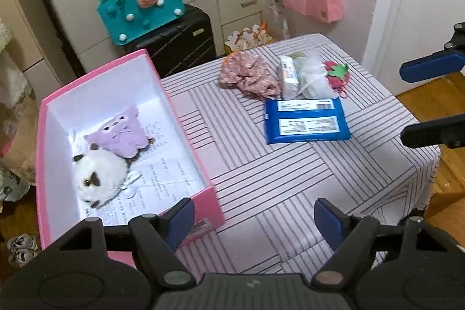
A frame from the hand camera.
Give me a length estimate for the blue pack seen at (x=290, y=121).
Measured end to end, the blue pack seen at (x=290, y=121) is approximately 128 millimetres.
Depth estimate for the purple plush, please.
From the lens, the purple plush is about 358 millimetres away.
